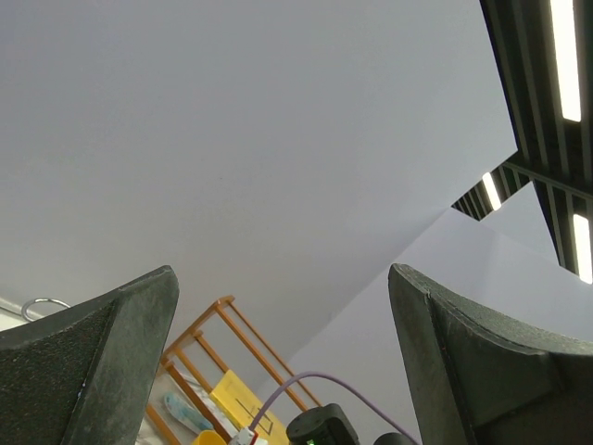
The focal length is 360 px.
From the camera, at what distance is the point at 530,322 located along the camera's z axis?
33.57 inches

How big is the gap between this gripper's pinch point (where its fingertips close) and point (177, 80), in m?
0.66

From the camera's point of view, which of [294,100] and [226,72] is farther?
[294,100]

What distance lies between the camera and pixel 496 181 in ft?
11.09

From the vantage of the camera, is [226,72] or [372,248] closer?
[226,72]

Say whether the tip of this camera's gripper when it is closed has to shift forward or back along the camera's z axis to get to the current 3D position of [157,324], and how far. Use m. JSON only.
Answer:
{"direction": "back", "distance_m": 0.021}

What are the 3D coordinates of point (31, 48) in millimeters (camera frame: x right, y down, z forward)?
(-433, -289, 581)

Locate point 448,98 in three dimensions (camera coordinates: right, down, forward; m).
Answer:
(0.397, -0.342, 0.961)

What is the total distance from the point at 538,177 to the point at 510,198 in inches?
72.89

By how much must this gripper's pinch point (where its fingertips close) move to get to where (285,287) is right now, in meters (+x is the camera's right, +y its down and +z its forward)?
(-0.034, 0.158, 0.912)

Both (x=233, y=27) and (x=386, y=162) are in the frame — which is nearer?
(x=233, y=27)

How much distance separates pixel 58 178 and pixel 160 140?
0.20 meters

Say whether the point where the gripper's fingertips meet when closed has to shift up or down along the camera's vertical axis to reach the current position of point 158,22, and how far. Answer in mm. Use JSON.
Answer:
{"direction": "up", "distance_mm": 377}

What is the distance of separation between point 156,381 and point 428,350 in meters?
0.97

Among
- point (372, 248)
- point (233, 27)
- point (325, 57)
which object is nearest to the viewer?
point (233, 27)

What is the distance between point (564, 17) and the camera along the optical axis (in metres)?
1.68

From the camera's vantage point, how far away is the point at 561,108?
209.1 cm

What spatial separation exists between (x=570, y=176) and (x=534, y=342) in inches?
120.17

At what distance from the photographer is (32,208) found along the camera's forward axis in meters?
0.69

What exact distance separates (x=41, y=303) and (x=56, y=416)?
2.907 feet

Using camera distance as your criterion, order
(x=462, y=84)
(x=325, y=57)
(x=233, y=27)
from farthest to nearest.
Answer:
(x=462, y=84) → (x=325, y=57) → (x=233, y=27)

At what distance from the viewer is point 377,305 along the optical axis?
114.0cm

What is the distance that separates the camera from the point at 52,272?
0.76 metres

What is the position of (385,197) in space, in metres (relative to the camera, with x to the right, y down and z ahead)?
(0.248, -0.085, 1.047)

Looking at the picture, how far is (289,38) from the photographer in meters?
0.73

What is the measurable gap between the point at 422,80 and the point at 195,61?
0.55m

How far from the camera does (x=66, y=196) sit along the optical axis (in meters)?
0.71
